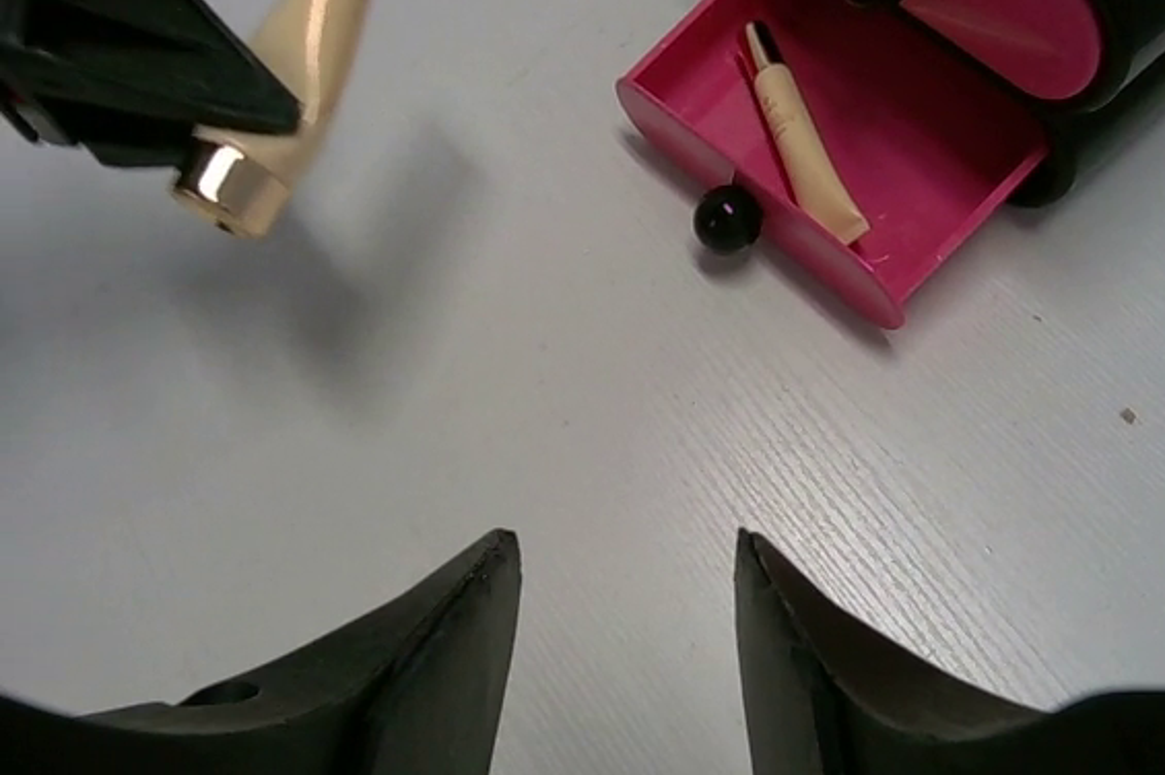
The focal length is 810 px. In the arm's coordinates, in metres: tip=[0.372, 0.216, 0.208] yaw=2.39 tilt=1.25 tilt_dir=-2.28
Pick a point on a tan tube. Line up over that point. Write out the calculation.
Tan tube: pixel (240, 180)
Going straight down, the gripper lands at: (710, 669)
Error right in the image ≈ -0.151 m
Error up in the image ≈ 0.152 m
Image right, in the arm's axes = (cos(yaw), sin(yaw)) = (cos(2.39), sin(2.39)) = (-0.731, 0.683)
Image up, in the arm's axes = (-sin(yaw), cos(yaw)) = (-0.683, -0.731)
Move = error right × image right + error up × image up = -0.151 × (-0.731, 0.683) + 0.152 × (-0.683, -0.731) = (0.007, -0.214) m
Goal = tip + move = (0.372, 0.216) + (0.007, -0.214) = (0.379, 0.002) m
Length of the move = √(0.007² + (-0.214)²) = 0.214 m
Lined up before the move (within 0.02 m)? 0.214 ≥ 0.02, so no
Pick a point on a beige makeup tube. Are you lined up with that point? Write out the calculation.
Beige makeup tube: pixel (821, 196)
Going straight down, the gripper lands at: (710, 669)
Error right in the image ≈ 0.055 m
Error up in the image ≈ 0.199 m
Image right, in the arm's axes = (cos(yaw), sin(yaw)) = (cos(2.39), sin(2.39)) = (-0.731, 0.683)
Image up, in the arm's axes = (-sin(yaw), cos(yaw)) = (-0.683, -0.731)
Move = error right × image right + error up × image up = 0.055 × (-0.731, 0.683) + 0.199 × (-0.683, -0.731) = (-0.176, -0.108) m
Goal = tip + move = (0.372, 0.216) + (-0.176, -0.108) = (0.196, 0.108) m
Length of the move = √((-0.176)² + (-0.108)²) = 0.206 m
Lined up (within 0.02 m)? 0.206 ≥ 0.02, so no
